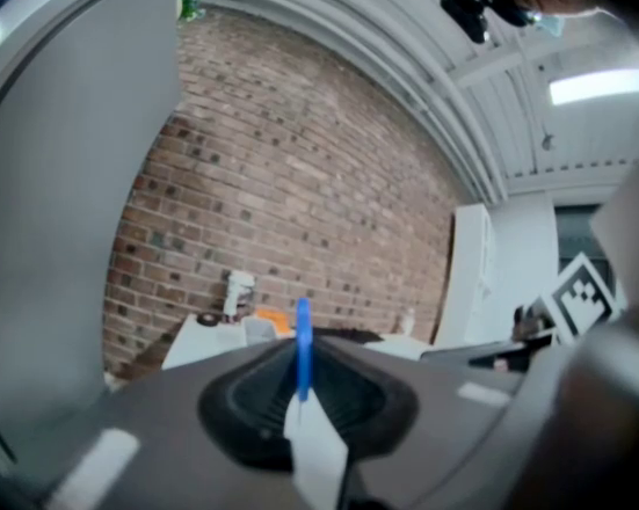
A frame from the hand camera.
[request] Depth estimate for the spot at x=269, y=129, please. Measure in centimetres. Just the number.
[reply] 62.7
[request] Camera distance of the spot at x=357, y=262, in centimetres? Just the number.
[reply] 87.9
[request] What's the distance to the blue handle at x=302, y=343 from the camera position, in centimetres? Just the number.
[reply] 10.0
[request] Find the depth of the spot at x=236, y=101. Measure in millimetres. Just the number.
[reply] 544
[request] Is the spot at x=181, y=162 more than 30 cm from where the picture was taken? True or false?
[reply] true
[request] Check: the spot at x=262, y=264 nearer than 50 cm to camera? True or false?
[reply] false
